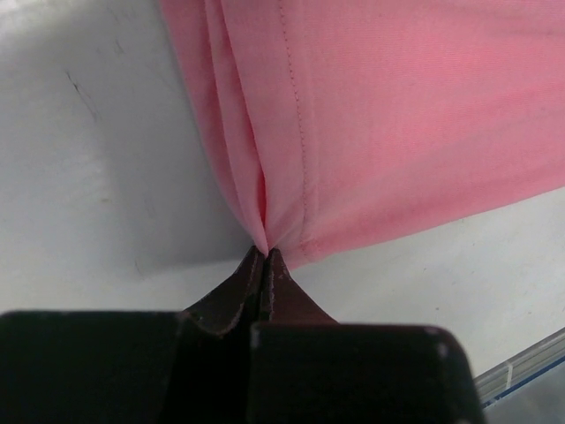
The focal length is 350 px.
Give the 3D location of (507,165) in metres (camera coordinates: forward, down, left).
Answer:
(0.171, -0.024, -0.113)

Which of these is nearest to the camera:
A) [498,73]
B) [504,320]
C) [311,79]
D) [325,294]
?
[311,79]

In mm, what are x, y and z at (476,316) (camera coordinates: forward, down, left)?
(265, 79, -151)

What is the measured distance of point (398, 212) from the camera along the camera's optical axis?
16.5 cm

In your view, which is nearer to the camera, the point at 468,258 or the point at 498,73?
the point at 498,73

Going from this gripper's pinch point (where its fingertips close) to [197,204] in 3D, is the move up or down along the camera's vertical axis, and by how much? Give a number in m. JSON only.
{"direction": "up", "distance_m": 0.021}

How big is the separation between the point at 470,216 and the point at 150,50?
17.7 centimetres

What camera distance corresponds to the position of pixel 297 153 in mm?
128

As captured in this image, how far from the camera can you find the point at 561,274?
0.901 ft

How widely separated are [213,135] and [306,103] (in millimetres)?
34

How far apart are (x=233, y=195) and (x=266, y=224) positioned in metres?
0.019

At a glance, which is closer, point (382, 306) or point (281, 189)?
point (281, 189)

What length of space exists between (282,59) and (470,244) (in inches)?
6.41

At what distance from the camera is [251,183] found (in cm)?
12.8

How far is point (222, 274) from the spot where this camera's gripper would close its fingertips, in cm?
2.2

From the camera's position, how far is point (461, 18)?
0.120m

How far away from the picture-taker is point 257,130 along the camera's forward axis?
0.119m

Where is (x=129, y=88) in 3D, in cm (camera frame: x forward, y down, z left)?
(10.0, -3.7, 4.4)

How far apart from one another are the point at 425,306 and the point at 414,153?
0.416 ft

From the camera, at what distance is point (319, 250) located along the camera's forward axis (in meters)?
0.160

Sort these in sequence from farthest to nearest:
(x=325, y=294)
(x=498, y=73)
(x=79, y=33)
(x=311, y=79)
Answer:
(x=325, y=294), (x=498, y=73), (x=311, y=79), (x=79, y=33)

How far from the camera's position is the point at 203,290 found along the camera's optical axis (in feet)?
0.506

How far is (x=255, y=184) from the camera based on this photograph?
12.9 centimetres

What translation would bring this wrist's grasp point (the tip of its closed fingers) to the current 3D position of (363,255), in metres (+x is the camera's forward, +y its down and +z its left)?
(0.029, 0.004, -0.048)

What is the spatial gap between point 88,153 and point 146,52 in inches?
1.41

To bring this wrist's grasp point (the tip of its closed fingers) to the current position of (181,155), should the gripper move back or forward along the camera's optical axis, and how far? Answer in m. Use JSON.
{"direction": "back", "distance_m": 0.033}

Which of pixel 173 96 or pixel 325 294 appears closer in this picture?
pixel 173 96
